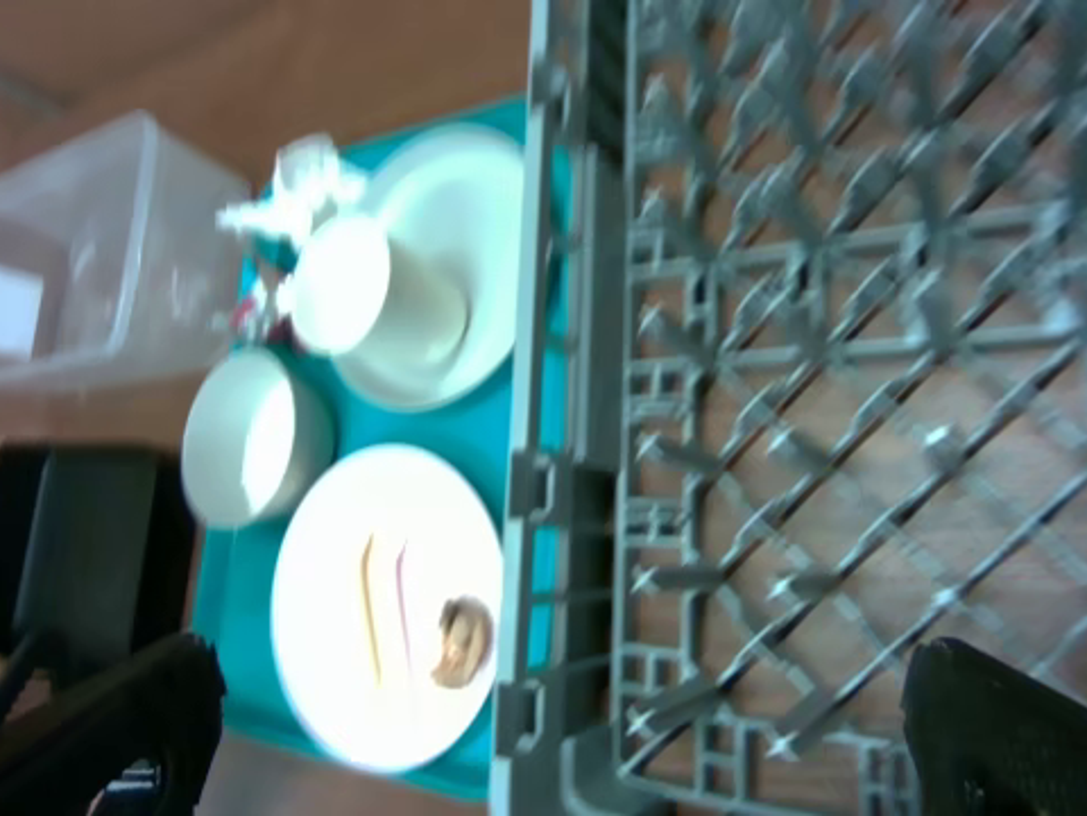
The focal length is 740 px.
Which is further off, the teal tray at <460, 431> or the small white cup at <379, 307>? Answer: teal tray
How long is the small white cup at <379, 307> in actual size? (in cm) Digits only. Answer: 10.2
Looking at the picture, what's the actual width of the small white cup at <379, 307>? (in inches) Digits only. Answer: 2.6
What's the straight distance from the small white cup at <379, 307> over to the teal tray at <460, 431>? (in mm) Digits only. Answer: 103
